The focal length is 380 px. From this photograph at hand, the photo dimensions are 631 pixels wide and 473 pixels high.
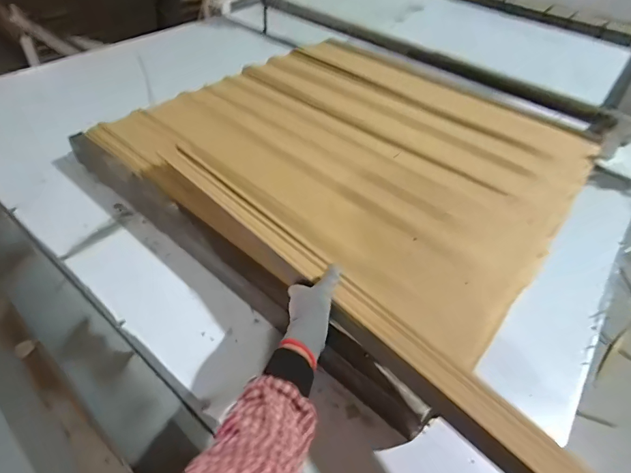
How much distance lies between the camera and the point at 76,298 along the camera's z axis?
693 mm

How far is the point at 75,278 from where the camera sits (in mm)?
723

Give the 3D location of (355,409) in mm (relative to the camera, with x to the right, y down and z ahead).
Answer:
(63, 277, 612)

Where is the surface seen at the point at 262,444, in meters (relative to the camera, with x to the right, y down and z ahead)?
(-0.047, 0.184, 0.335)

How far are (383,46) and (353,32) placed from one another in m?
0.11

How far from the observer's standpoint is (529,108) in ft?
3.71

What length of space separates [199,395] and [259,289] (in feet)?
0.64

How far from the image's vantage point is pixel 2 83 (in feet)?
3.57

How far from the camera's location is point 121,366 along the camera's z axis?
61.6cm

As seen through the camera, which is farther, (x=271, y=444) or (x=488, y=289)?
(x=488, y=289)

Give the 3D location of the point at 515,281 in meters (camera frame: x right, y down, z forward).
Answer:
(0.379, 0.086, 0.737)

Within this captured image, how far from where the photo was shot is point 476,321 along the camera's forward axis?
2.097ft

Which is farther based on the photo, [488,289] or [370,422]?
[488,289]

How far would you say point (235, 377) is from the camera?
62.7 cm

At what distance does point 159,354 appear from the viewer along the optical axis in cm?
64.3

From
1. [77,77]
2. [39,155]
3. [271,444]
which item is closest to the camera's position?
[271,444]

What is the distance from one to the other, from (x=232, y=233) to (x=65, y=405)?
1.211 ft

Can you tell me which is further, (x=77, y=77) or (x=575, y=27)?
(x=575, y=27)

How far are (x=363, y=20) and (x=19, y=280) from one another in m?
1.89

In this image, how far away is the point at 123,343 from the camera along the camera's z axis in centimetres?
64.6

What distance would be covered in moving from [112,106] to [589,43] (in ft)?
6.21

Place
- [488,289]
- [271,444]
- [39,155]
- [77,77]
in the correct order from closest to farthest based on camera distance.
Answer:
[271,444]
[488,289]
[39,155]
[77,77]

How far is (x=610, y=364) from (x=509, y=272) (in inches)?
45.78
